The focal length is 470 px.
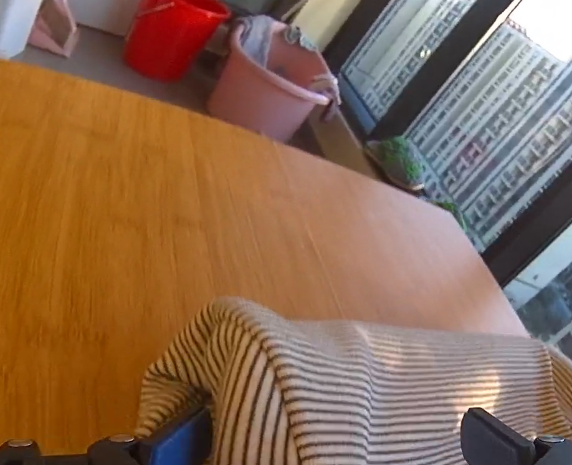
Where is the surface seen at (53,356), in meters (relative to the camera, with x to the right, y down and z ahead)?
(-0.098, 0.048, 0.170)

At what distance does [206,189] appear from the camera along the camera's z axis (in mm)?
318

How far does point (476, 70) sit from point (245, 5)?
3.411 feet

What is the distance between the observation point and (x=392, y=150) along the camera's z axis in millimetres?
1363

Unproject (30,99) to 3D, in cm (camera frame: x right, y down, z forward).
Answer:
(-18.6, -10.2, 29.2)

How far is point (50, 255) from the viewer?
0.208 metres

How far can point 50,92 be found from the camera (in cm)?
30.9

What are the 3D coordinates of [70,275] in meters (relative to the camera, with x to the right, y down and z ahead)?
(-0.104, 0.018, 0.205)

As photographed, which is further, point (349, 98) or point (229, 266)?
point (349, 98)

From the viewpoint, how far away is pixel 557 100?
101.7 centimetres

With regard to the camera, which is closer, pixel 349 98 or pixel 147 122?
pixel 147 122

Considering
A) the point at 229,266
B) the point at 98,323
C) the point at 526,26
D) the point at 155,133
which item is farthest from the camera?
the point at 526,26

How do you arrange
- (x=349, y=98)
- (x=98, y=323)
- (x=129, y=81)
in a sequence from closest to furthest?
(x=98, y=323)
(x=129, y=81)
(x=349, y=98)

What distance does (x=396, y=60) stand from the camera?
170.8 cm

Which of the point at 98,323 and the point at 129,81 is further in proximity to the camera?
the point at 129,81

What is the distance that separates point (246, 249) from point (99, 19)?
1796mm

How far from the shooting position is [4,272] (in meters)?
0.186

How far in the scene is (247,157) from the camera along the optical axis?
380mm

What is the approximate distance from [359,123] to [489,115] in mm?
555

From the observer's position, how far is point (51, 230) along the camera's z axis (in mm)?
219

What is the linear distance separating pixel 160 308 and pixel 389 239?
9.68 inches

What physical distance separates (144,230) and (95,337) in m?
0.082

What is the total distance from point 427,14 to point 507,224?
40.39 inches
